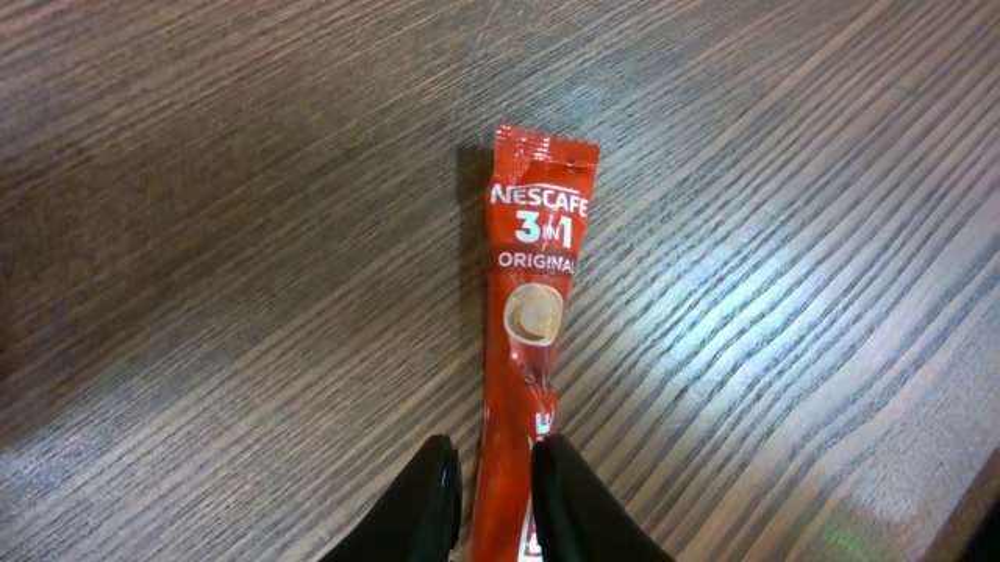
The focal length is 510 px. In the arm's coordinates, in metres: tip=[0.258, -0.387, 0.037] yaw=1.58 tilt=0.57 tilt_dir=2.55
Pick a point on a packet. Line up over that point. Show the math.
Packet: at (539, 188)
Where the gripper would land: (437, 403)
Gap right in the picture ≈ 0.025 m
Gap up in the picture ≈ 0.060 m
Picture right, in the arm's axes = (cos(yaw), sin(yaw)) = (cos(1.58), sin(1.58)) = (-0.009, 1.000)
Picture up, in the arm's axes = (-sin(yaw), cos(yaw)) = (-1.000, -0.009)
Move = gap right * picture right + gap up * picture up = 0.025 * (-0.009, 1.000) + 0.060 * (-1.000, -0.009) = (-0.060, 0.024) m
New position = tip + move = (0.258, -0.387) + (-0.060, 0.024) = (0.198, -0.363) m
Length of the move = sqrt((-0.060)^2 + 0.024^2) = 0.065 m
Lined up already (within 0.02 m)? 0.065 >= 0.02, so no
